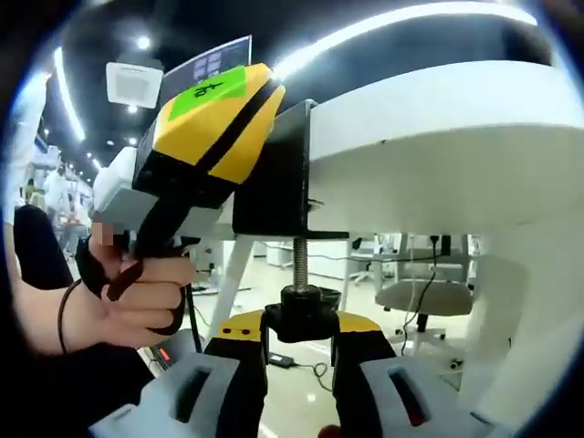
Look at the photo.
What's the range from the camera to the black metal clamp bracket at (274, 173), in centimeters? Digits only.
7.4
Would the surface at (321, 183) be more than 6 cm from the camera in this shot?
yep
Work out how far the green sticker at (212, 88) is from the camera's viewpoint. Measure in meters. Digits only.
0.050
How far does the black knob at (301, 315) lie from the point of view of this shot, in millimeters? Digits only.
85
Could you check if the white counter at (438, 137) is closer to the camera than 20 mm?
nope
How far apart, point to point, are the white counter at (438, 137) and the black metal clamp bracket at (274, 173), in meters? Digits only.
0.059
